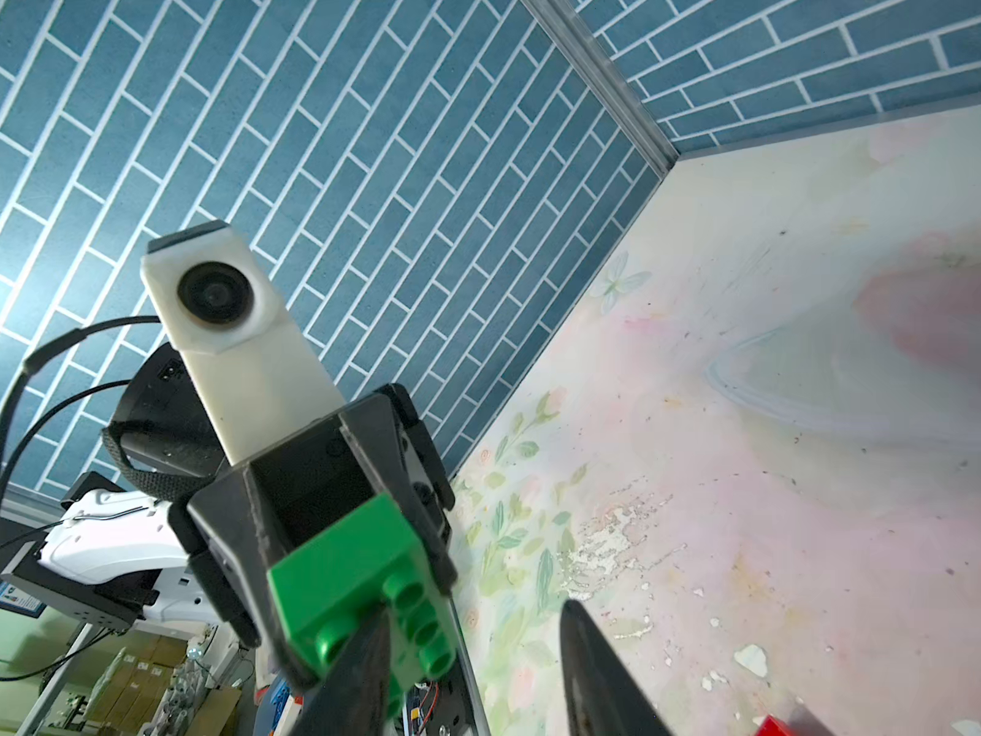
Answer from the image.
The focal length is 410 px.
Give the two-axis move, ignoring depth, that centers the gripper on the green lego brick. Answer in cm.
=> 2.2 cm left, 1.7 cm up
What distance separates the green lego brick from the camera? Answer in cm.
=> 8.7 cm
